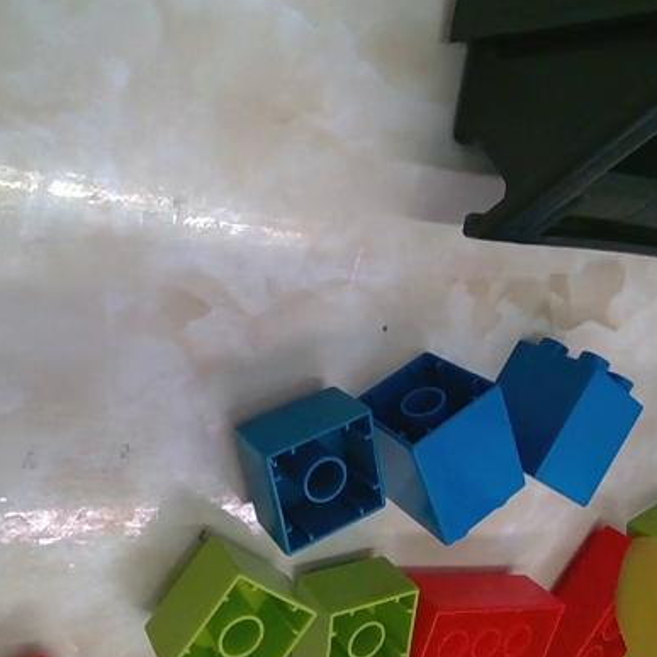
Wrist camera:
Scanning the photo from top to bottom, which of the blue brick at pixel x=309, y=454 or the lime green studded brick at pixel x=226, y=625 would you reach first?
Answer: the blue brick
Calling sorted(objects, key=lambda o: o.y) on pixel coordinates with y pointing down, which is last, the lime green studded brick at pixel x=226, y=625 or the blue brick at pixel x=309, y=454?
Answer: the lime green studded brick
